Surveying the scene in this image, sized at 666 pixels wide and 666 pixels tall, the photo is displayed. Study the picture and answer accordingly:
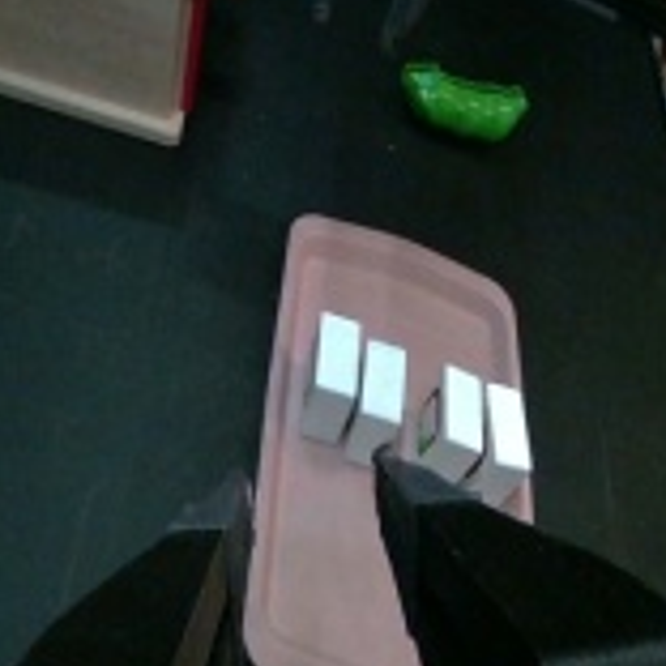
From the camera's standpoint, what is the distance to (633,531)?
35.8cm

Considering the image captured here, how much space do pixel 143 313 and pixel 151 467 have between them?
61 mm

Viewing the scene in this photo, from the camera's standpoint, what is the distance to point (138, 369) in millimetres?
310

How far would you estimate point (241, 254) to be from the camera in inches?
14.00

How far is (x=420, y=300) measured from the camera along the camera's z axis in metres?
0.382

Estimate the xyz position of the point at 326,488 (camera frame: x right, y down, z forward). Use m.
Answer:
(-0.003, 0.056, 0.315)

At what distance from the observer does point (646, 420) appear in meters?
0.394

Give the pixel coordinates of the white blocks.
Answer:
(403, 394)

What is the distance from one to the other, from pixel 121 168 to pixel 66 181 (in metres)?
0.029

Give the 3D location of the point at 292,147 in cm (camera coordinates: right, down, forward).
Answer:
(-2.4, -8.1, 39.8)

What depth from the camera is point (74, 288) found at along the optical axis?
318 mm

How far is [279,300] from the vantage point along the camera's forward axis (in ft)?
1.151

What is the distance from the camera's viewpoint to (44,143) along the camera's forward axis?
0.352 meters

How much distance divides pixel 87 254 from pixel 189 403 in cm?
7.9

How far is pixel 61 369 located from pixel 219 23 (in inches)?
8.42
